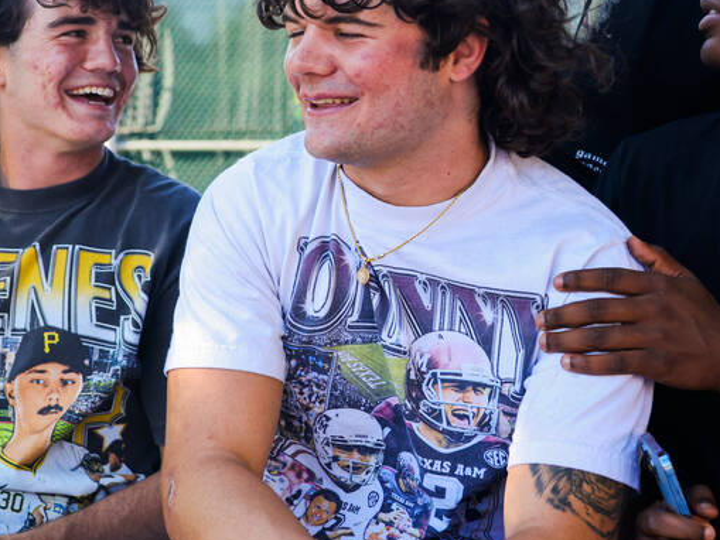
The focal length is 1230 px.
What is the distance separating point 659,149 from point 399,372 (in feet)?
2.62

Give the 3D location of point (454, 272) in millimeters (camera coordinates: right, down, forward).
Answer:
(170, 4, 2189)

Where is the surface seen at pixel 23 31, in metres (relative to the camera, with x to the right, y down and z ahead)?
(-0.78, -0.56, 2.96)

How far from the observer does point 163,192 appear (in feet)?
9.38

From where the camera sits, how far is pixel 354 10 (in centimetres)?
218

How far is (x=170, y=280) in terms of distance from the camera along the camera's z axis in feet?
8.93

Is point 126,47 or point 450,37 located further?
point 126,47

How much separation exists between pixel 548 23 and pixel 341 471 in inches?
37.5

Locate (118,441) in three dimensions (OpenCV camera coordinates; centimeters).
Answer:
(-50, 36, 267)

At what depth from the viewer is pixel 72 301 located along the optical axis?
8.89 ft

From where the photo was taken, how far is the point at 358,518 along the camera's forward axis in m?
2.19

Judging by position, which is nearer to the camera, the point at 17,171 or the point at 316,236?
the point at 316,236

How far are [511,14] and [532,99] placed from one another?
168mm

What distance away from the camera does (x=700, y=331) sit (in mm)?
1996

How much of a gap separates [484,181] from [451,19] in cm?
30

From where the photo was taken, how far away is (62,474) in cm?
263

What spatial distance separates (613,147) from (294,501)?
1.17 meters

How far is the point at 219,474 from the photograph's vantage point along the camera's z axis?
6.60 ft

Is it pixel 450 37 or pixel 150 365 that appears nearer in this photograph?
pixel 450 37

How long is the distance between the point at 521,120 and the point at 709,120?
1.64 feet

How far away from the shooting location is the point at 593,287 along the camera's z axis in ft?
6.54
